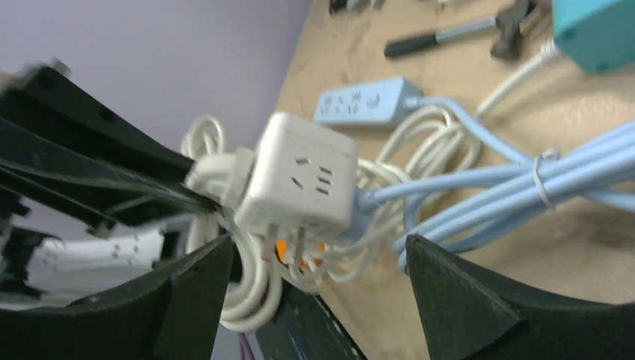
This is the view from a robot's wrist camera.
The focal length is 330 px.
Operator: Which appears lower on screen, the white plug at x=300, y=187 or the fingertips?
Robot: The fingertips
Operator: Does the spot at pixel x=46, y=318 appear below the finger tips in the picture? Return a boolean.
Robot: True
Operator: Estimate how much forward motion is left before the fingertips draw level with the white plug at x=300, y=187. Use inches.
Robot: 1.2in
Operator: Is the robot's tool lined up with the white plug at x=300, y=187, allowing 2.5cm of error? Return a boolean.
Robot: True
